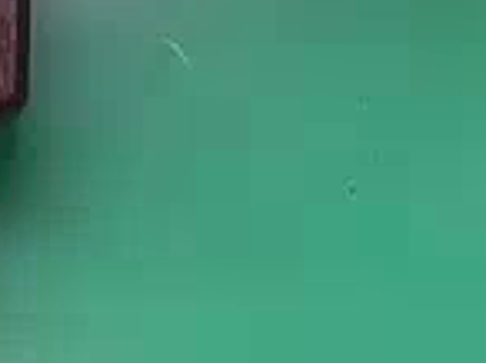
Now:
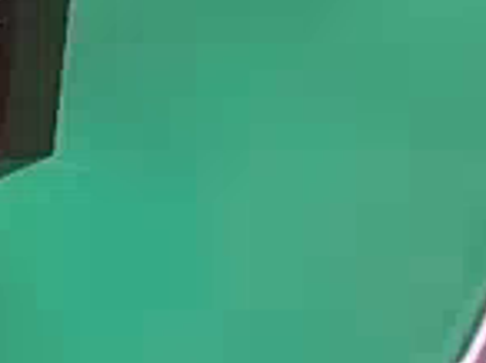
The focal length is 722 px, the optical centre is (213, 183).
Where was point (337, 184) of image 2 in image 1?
out of view
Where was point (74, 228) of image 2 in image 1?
out of view
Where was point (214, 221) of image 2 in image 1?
out of view
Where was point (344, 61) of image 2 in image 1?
out of view
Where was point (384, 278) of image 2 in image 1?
out of view
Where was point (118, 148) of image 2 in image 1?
out of view
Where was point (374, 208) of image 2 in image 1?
out of view
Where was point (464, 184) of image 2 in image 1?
out of view
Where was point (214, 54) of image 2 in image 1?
out of view
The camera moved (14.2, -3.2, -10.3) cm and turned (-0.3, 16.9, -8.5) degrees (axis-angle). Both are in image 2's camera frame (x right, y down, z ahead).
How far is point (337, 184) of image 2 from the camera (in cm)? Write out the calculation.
Match in image 1: out of view, so can't triangulate
Depth ≈ 46.6 cm
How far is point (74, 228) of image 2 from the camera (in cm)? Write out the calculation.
Match in image 1: out of view, so can't triangulate
Depth ≈ 37.1 cm
